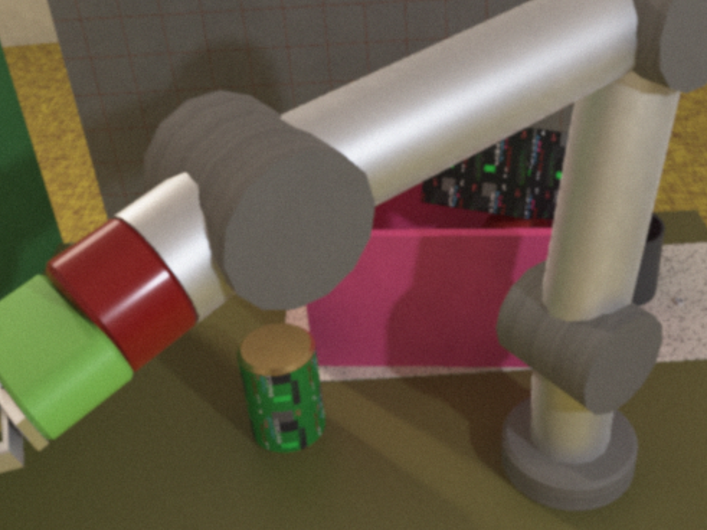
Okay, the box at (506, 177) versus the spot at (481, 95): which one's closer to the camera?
It looks like the spot at (481, 95) is nearer.
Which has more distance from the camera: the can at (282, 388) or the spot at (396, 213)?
The more distant is the spot at (396, 213).
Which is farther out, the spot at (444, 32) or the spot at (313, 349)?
I think the spot at (444, 32).
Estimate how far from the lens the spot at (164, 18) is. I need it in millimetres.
Around 1257 millimeters.
